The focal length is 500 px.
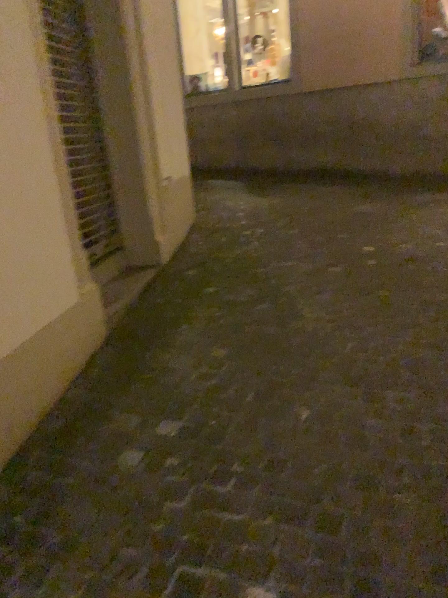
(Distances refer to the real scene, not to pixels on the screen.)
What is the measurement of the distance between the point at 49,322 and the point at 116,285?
1224 mm

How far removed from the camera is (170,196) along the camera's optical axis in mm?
4402

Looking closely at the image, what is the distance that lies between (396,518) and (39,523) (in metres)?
1.15

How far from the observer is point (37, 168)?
2246 millimetres

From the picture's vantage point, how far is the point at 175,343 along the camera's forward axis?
2.72 meters

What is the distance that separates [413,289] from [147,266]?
6.47 ft

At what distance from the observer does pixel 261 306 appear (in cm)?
311

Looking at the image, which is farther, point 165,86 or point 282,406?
point 165,86

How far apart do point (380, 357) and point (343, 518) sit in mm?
1038

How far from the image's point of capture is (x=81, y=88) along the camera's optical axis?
3.53m

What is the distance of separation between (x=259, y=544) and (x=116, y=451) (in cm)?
69

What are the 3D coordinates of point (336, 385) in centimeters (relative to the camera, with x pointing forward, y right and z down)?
(226, 51, 42)

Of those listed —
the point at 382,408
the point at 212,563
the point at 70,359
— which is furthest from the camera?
the point at 70,359

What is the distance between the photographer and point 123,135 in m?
3.70

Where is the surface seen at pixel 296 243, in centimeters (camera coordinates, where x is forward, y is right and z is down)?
(427, 63, -42)

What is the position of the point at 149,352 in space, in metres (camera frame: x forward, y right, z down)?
(2.64, -0.39, 0.32)

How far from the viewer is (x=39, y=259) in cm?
225

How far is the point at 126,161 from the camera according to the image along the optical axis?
12.3 ft

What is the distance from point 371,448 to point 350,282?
165 cm

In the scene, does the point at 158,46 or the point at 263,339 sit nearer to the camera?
the point at 263,339

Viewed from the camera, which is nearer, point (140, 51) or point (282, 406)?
point (282, 406)

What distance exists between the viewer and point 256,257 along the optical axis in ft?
13.1

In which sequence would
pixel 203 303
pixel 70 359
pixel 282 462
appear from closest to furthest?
pixel 282 462 → pixel 70 359 → pixel 203 303
